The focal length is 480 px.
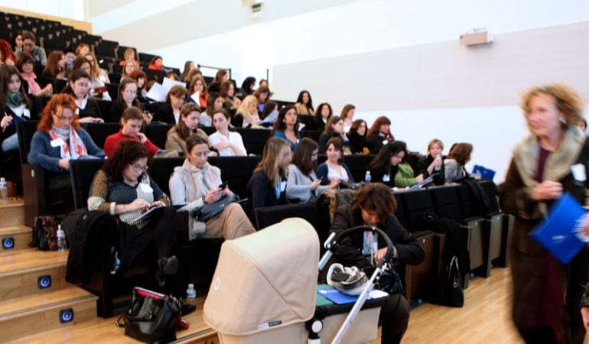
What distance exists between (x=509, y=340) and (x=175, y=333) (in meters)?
2.15

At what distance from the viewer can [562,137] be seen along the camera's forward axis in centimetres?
194

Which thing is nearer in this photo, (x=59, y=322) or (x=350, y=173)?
(x=59, y=322)

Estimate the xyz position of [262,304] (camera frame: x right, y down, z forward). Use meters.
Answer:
(-0.12, 0.50, 1.79)

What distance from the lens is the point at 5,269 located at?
9.43ft

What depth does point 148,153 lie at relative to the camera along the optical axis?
10.5 ft

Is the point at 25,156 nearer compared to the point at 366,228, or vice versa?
the point at 366,228

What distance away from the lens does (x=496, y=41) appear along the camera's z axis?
691 centimetres

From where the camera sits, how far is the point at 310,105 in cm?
816

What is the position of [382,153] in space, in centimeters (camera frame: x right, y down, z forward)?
(97, -21, 534)

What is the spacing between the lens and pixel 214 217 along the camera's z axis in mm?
3369

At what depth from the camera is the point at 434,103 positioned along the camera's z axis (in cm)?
766

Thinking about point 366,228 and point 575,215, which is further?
point 366,228

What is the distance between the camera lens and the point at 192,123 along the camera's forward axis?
4359 millimetres

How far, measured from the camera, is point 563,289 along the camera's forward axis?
1968 millimetres

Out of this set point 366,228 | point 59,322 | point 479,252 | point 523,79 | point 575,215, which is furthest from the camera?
point 523,79

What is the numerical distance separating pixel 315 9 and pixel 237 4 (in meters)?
2.23

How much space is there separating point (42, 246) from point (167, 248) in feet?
3.45

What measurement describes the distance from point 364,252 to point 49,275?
77.3 inches

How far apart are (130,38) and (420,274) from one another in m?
12.0

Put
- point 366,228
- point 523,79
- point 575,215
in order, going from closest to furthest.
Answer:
1. point 575,215
2. point 366,228
3. point 523,79

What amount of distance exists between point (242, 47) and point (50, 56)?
201 inches

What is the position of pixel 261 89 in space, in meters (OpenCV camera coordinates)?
(-0.49, -1.24, 7.21)
